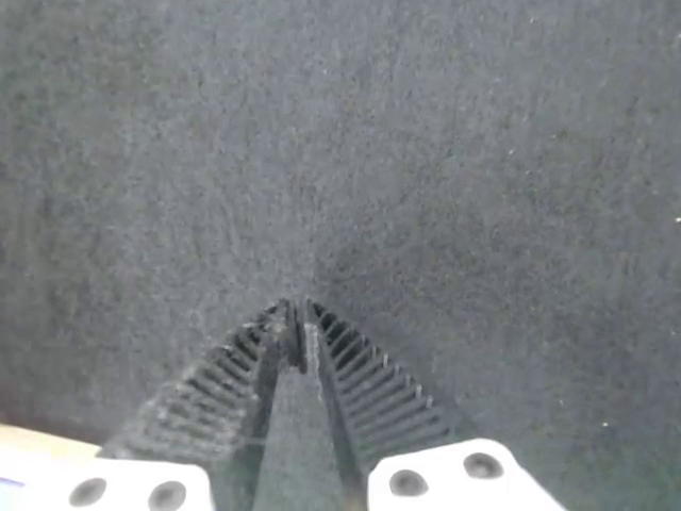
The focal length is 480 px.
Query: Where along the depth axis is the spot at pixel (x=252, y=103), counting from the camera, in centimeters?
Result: 13.0 centimeters
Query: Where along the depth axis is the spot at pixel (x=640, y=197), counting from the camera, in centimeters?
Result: 13.4 centimeters
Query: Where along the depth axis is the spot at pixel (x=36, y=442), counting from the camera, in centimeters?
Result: 14.4 centimeters
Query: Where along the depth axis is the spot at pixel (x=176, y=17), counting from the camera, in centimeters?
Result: 12.7 centimeters
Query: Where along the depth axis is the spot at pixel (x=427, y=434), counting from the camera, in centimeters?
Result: 8.4 centimeters
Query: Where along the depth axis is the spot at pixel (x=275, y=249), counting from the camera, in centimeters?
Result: 13.6 centimeters
